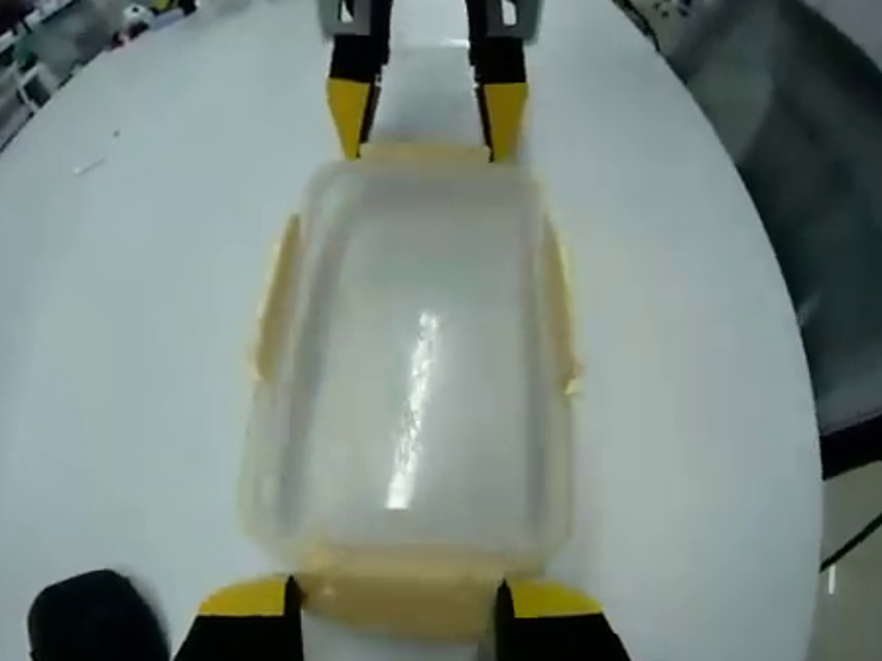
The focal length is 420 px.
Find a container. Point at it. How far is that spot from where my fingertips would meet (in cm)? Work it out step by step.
Where the fingertips would meet: at (390, 545), depth ≈ 12.4 cm
Container: at (408, 455), depth ≈ 16.5 cm
Forward = object depth − fingertip depth = 16.5 − 12.4 = 4.1 cm
Right of the fingertips ≈ 0.6 cm
Down from the fingertips ≈ -2.2 cm
Distance = √(forward² + right² + down²) = √(4.1² + 0.6² + (-2.2)²) = 4.7 cm
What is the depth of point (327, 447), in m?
0.17
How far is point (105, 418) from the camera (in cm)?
18.8
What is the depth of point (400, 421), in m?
0.17
